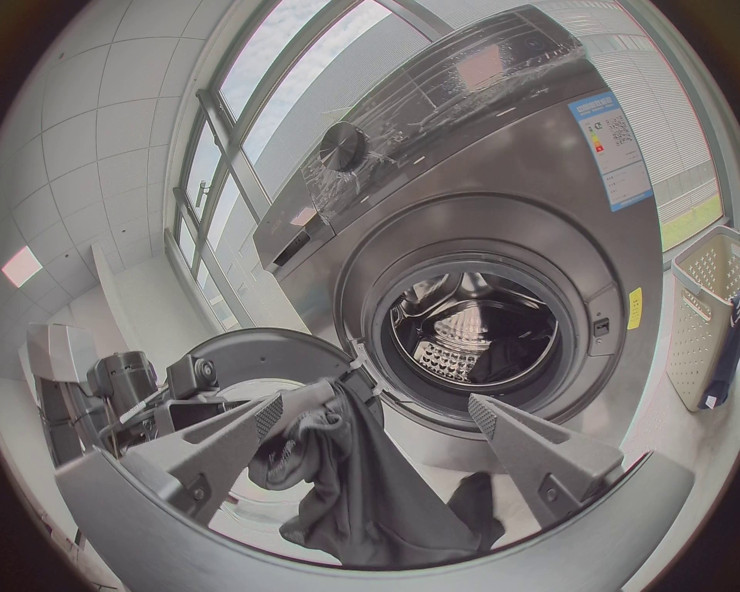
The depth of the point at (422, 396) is three hundred sixty-six millimetres.
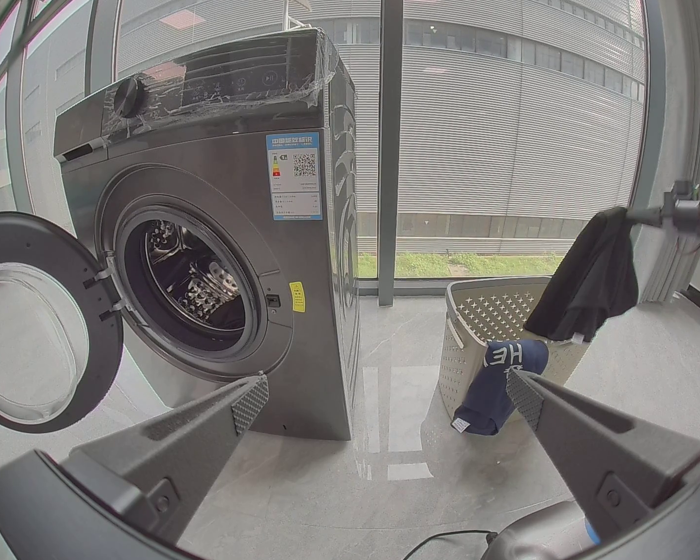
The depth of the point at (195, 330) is five hundred forty-nine millimetres.
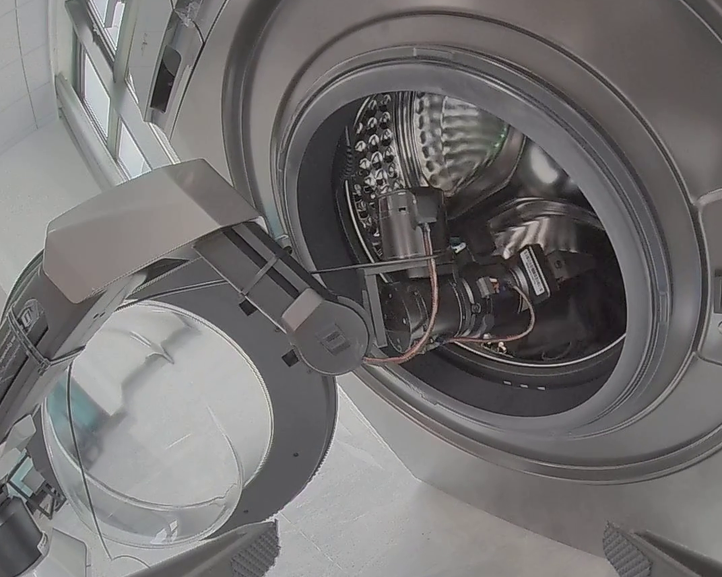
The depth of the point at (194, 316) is three hundred sixty-eight millimetres.
